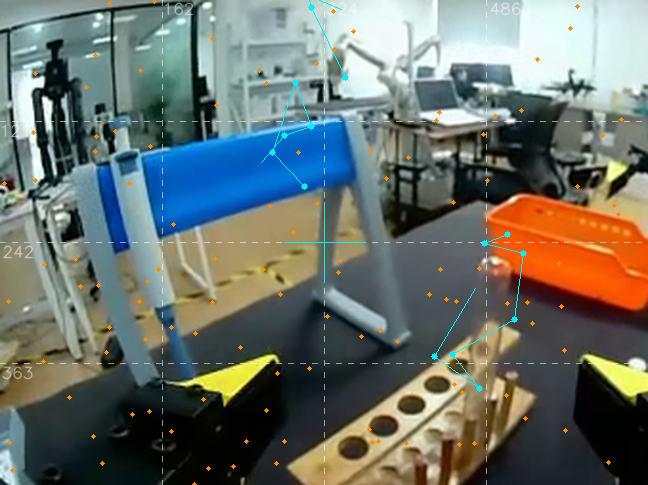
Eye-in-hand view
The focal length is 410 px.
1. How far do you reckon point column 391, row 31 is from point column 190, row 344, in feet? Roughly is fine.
The distance of point column 391, row 31 from point column 190, row 344 is about 19 feet.
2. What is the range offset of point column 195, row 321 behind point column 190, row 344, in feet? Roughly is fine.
The depth gap between point column 190, row 344 and the farther point column 195, row 321 is 5 feet.
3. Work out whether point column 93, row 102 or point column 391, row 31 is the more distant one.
As for point column 93, row 102 and point column 391, row 31, the farther away is point column 391, row 31.
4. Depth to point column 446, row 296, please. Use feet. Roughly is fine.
From where the picture was taken, point column 446, row 296 is about 2 feet away.
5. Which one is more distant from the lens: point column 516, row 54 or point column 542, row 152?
Of point column 516, row 54 and point column 542, row 152, the more remote from the camera is point column 516, row 54.
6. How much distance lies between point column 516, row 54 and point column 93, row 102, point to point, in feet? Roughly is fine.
Taking depth into account, point column 516, row 54 and point column 93, row 102 are 19 feet apart.
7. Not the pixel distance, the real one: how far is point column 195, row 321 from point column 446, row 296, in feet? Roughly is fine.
Point column 195, row 321 and point column 446, row 296 sit about 5 feet from each other.
